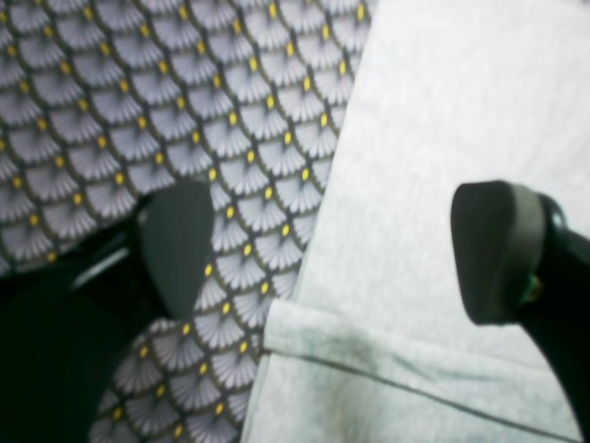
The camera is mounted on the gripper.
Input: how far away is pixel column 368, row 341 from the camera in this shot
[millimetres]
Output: Pixel column 368, row 341 is at a depth of 214 millimetres.
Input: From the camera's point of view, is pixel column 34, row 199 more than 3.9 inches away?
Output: Yes
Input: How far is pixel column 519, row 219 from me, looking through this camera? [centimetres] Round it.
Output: From the viewpoint of this photo, pixel column 519, row 219 is 6 centimetres away.
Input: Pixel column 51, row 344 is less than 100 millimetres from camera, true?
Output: Yes
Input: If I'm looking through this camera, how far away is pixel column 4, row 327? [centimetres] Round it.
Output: Looking through the camera, pixel column 4, row 327 is about 5 centimetres away.
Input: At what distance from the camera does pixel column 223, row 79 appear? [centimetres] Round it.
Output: The distance between the lens and pixel column 223, row 79 is 24 centimetres.
